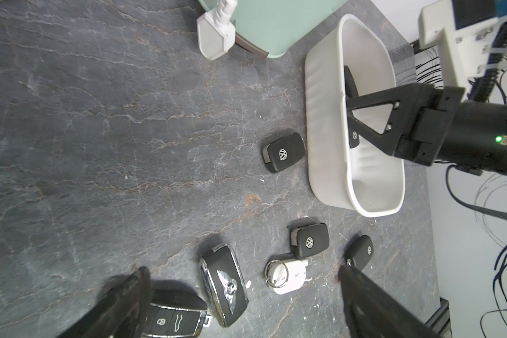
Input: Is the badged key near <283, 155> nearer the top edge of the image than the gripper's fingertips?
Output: yes
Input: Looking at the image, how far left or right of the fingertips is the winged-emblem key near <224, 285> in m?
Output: 0.018 meters left
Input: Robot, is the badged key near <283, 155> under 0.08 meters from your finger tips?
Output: no
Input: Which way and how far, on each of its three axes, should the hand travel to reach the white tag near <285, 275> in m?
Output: 0.046 meters right, 0.117 meters down, 0.082 meters forward
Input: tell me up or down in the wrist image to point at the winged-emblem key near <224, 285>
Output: down
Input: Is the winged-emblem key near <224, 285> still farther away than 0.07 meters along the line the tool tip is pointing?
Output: no
